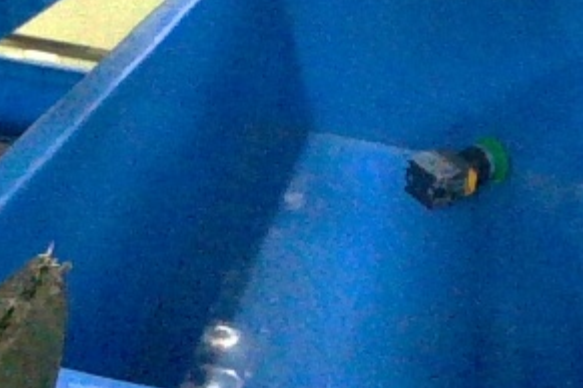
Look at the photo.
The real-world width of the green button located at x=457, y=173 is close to 4.0 centimeters.
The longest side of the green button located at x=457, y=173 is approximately 8.7 centimeters.
